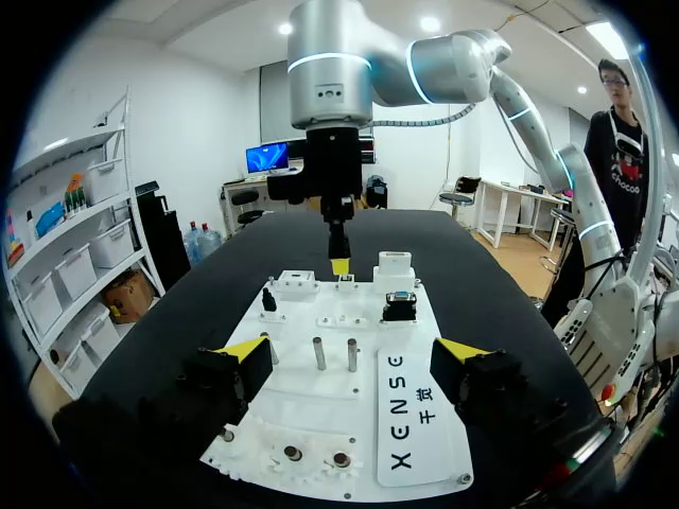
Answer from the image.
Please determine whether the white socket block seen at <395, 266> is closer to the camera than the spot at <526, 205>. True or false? true
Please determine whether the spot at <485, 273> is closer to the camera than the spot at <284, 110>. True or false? true
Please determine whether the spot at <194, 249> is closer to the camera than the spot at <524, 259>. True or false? true
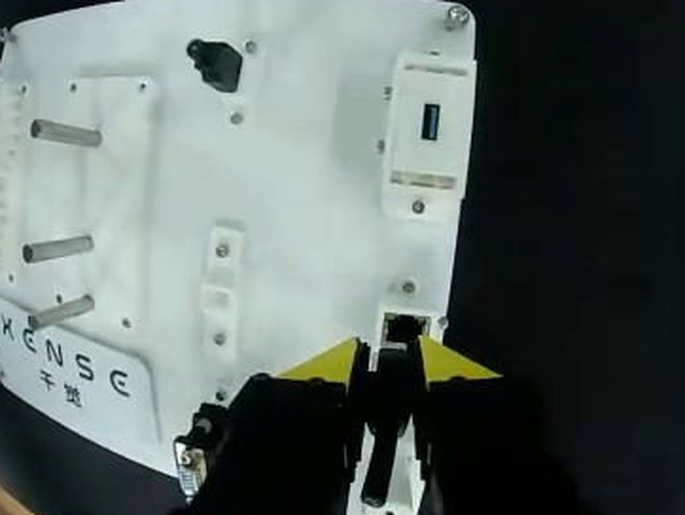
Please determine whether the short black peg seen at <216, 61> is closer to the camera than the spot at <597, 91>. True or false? true
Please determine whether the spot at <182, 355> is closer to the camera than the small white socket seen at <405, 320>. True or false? false
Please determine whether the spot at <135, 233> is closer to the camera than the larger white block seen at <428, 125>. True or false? false
